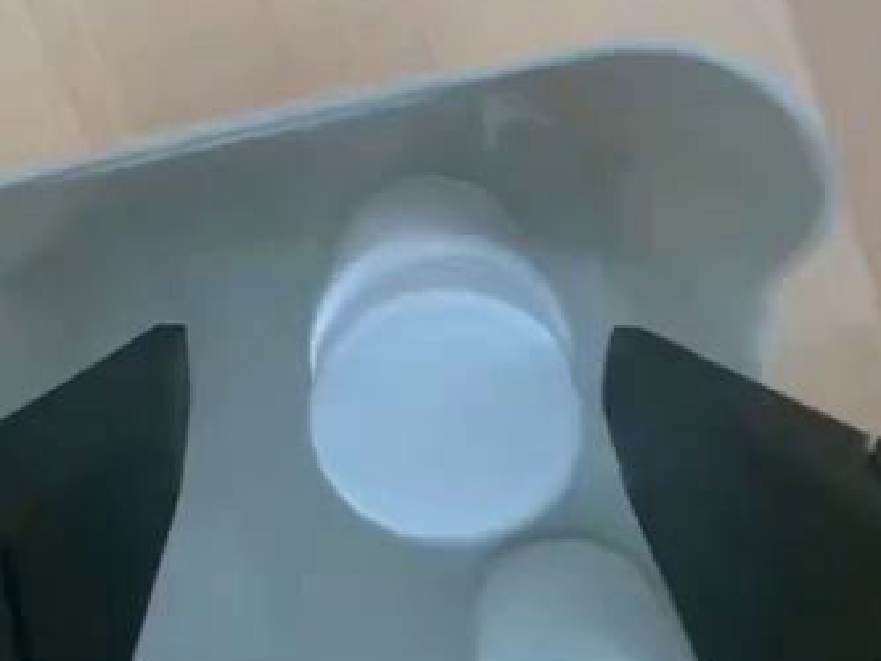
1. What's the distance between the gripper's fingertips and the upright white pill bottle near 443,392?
~5 mm
